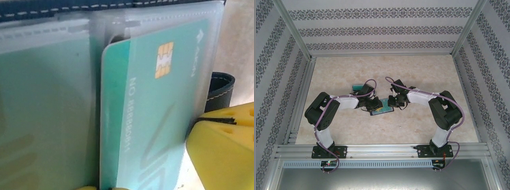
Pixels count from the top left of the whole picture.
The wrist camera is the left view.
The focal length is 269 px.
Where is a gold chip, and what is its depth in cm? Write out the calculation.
Pixel: (164, 59)
Edges: (162, 76), (165, 43)
Apparent size = √((165 - 162)² + (76 - 43)²) = 33 px
Actual size ≈ 1.1 cm
Depth = focal length · actual size / apparent size = 269 · 1.1 / 33 = 9.0 cm
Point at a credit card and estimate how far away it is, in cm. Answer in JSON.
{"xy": [154, 107], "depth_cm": 9.2}
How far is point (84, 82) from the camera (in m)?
0.071
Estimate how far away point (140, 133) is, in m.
0.091
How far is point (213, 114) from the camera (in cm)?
12.1
